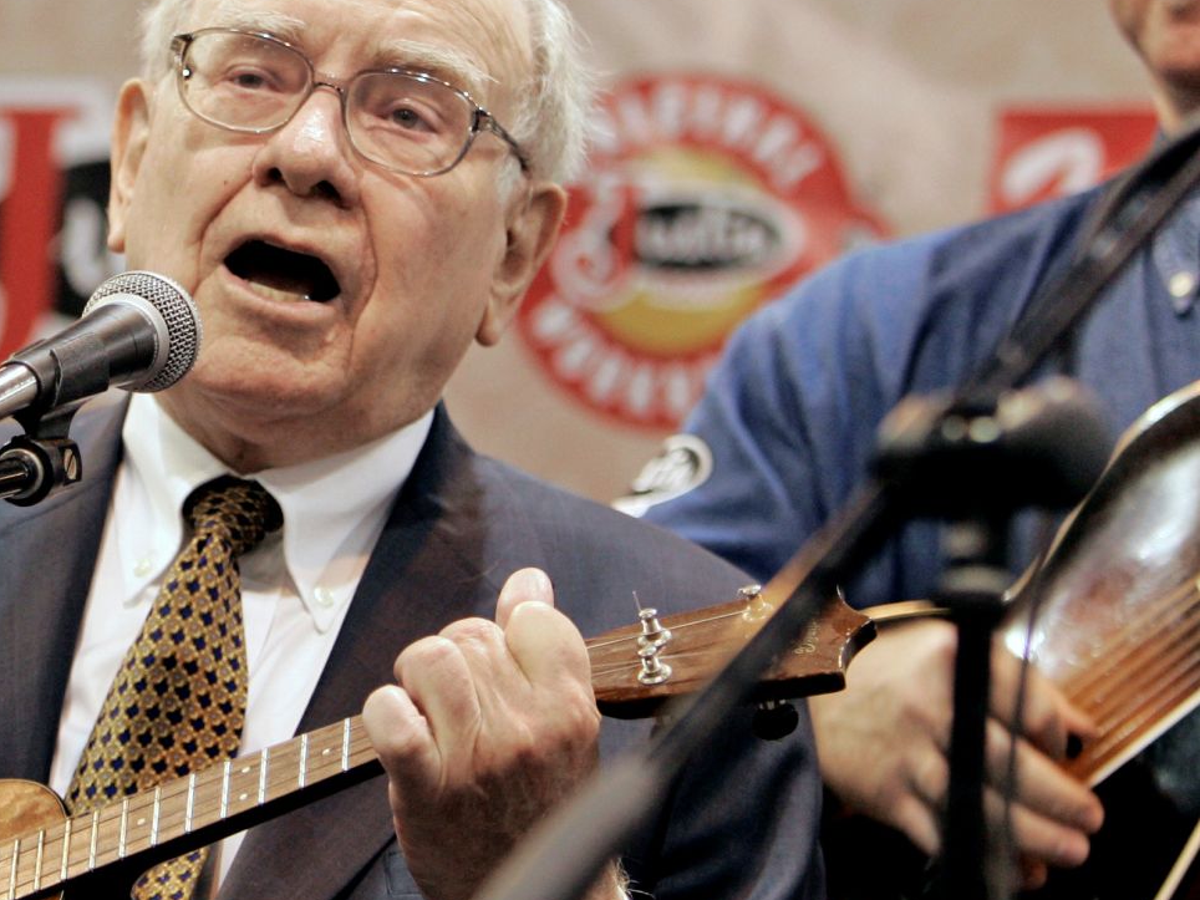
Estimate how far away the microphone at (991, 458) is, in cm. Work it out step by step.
Edge pixels: (867, 470), (1112, 437)
Real size across the view ~ 7.9 cm
Apparent size = sqrt((1112 - 867)**2 + (470 - 437)**2) = 247 px
Focal length ~ 5870 px
Distance = focal length * real size / apparent size = 5870 * 7.9 / 247 = 187.7 cm
